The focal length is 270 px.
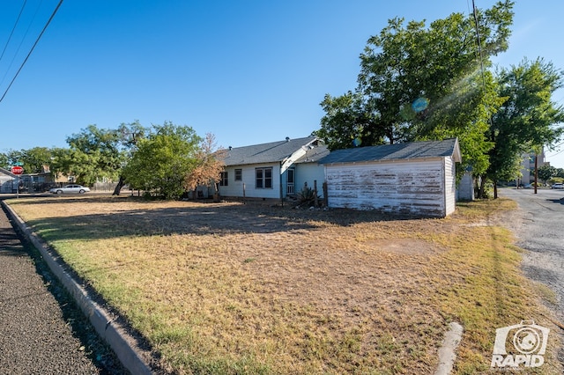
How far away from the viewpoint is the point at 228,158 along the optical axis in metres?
22.5

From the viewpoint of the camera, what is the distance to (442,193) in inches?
419

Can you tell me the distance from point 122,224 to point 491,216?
578 inches

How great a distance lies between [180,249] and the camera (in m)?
6.03

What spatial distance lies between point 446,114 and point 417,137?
2386mm

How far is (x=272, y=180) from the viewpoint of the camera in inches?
715

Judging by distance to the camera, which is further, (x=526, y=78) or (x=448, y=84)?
(x=526, y=78)

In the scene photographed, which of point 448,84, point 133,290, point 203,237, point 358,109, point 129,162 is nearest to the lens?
point 133,290

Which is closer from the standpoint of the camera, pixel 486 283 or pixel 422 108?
pixel 486 283

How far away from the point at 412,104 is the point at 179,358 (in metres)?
15.5

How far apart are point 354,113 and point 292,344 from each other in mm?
16359

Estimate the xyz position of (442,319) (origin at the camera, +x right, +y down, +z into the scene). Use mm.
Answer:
(1793, 1479, 3051)

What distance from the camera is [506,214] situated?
12344 millimetres

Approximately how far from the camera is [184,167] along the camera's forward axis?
19703 mm

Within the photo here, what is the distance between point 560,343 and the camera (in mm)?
2711

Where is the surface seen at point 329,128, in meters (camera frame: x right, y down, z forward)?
(3.04, -3.83, 17.64)

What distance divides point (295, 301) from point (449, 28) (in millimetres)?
15610

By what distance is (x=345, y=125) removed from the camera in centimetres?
1730

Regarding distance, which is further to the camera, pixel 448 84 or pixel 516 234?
pixel 448 84

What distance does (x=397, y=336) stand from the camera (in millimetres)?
2744

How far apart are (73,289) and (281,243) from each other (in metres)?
4.08

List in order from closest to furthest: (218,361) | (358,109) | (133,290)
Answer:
(218,361)
(133,290)
(358,109)

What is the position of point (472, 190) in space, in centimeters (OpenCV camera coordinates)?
(1424, 23, 2042)
